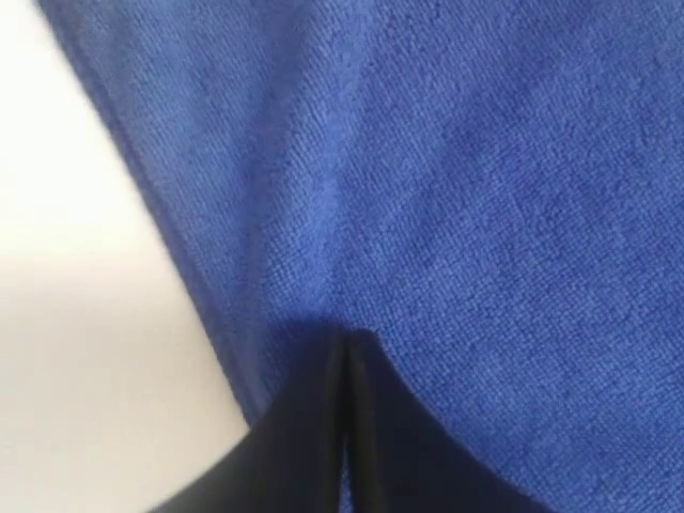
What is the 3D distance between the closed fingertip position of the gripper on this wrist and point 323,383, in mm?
30

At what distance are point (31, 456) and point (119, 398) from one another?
0.079ft

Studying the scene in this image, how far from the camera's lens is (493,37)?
117mm

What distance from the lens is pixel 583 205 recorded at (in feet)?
0.38

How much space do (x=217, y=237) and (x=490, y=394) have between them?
0.223 feet

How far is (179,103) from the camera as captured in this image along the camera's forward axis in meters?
0.12

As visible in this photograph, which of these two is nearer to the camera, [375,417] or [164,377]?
[375,417]

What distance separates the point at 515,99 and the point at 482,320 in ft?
0.16

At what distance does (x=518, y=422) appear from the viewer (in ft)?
0.37

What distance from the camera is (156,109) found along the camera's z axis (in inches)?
4.53

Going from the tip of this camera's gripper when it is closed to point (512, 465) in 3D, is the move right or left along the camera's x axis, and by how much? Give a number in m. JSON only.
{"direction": "right", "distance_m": 0.035}

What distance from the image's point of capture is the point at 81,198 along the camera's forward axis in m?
0.12

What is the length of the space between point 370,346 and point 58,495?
77 millimetres

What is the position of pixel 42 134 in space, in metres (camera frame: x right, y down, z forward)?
(-0.067, -0.022, 0.119)

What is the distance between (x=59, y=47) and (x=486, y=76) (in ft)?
0.31

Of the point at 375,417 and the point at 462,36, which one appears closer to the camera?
the point at 375,417

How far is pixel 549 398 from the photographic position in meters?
0.11

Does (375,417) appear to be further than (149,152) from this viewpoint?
No

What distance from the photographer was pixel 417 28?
11.6cm

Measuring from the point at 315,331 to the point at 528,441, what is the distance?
51mm

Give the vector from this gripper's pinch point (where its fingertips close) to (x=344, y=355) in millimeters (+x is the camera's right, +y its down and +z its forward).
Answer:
(-1, -10, -17)

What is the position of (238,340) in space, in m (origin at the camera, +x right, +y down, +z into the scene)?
(-0.022, 0.023, 0.115)

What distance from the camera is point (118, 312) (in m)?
0.12

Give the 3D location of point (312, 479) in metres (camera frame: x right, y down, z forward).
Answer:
(-0.003, 0.030, 0.065)
